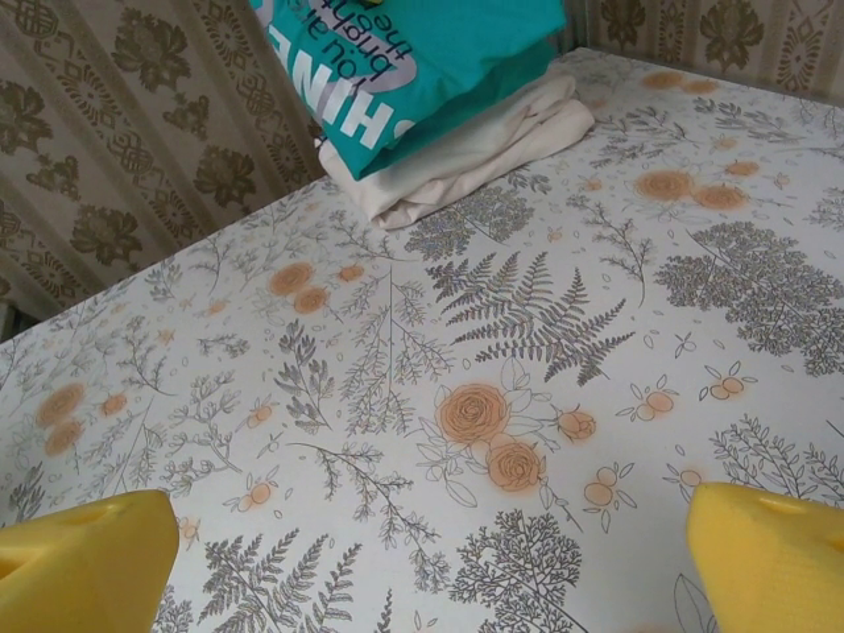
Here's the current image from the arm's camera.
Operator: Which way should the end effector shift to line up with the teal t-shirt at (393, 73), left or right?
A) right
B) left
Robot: B
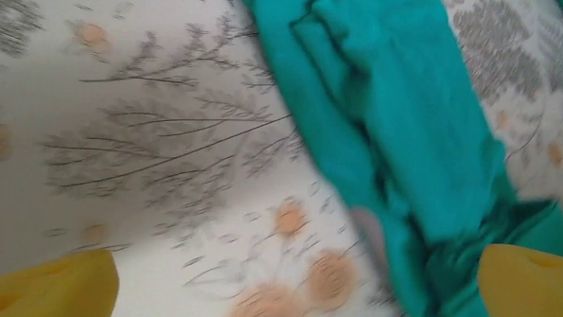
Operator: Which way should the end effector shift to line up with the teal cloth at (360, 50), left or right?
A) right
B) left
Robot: A
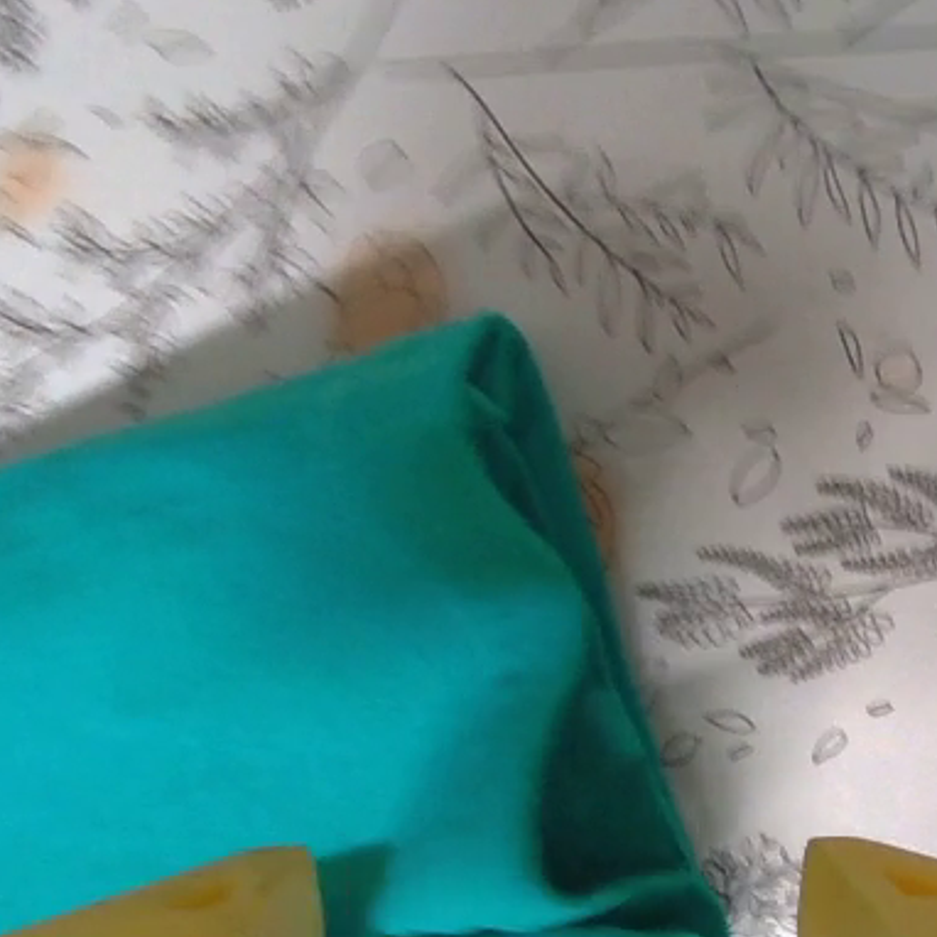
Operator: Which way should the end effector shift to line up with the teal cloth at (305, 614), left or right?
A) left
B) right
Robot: A
